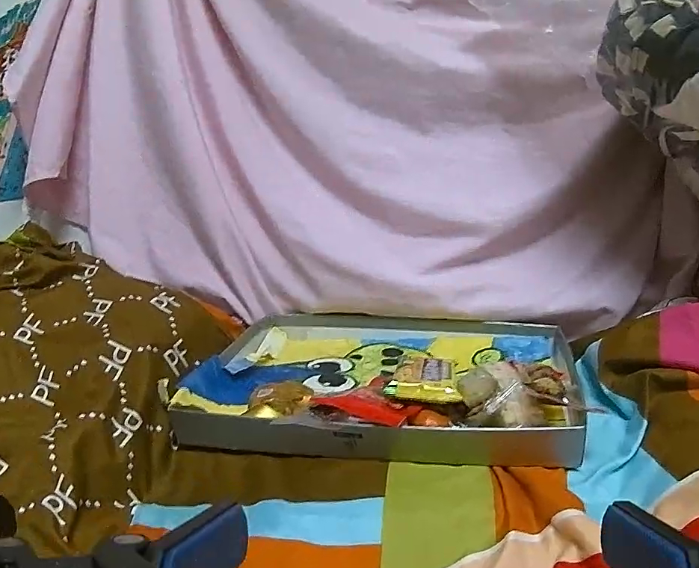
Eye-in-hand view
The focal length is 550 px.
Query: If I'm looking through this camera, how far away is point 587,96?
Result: 64.8cm
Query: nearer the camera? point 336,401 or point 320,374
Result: Point 336,401
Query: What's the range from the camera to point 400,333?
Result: 64.6cm
